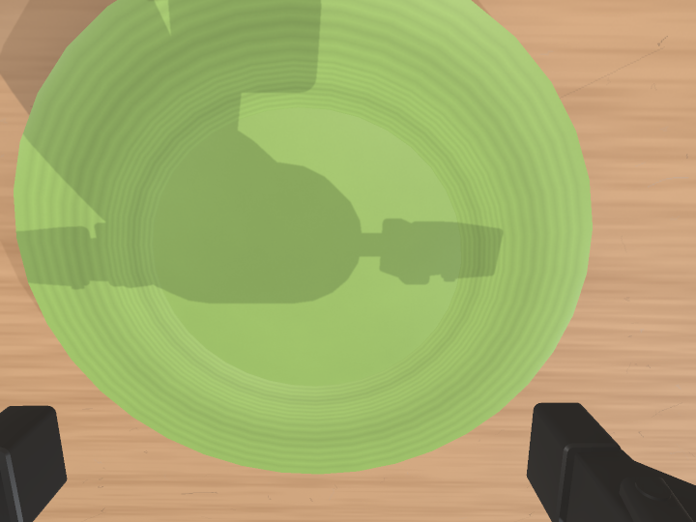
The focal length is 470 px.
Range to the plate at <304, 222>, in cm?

About 18.9 centimeters.

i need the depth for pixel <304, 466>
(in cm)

23.5 centimeters or so.

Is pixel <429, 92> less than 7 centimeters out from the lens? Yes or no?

No.

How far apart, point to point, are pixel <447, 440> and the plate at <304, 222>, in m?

About 0.128 meters apart.

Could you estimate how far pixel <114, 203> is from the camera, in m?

Roughly 0.180 meters from the viewpoint.

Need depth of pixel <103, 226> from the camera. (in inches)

7.2 inches, roughly.

